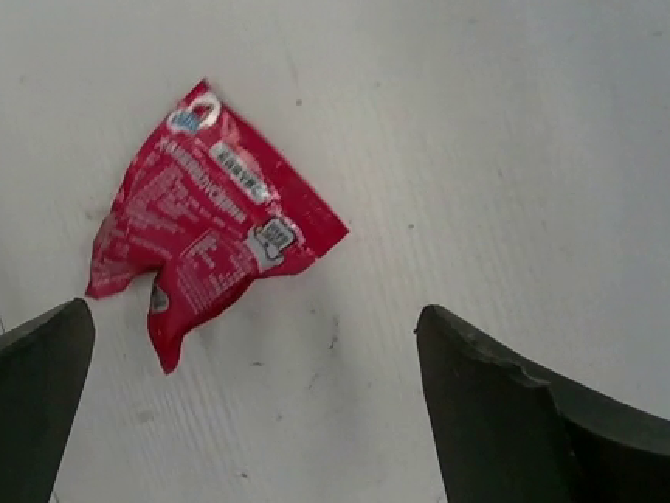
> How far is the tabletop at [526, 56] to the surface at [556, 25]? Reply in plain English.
I'd say 1.8cm.
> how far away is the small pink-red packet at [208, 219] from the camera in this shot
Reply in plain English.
Roughly 24.8cm from the viewpoint.
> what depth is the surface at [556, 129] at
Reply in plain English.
Roughly 27.5cm from the viewpoint.
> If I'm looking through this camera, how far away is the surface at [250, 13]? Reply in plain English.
Around 26.1cm.
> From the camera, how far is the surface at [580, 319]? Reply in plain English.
Approximately 28.0cm.
